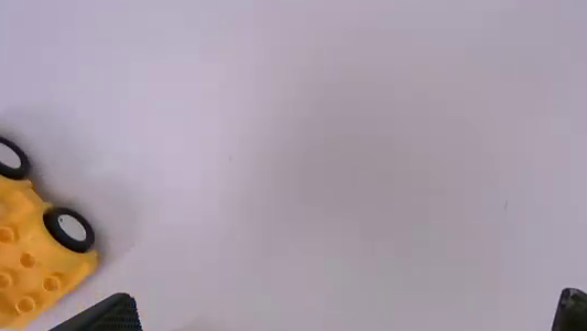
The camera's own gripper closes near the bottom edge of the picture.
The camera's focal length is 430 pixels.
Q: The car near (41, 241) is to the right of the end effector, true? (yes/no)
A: no
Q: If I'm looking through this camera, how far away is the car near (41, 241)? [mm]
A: 203 mm
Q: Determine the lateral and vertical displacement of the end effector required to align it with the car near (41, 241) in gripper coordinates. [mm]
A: left 144 mm / down 51 mm
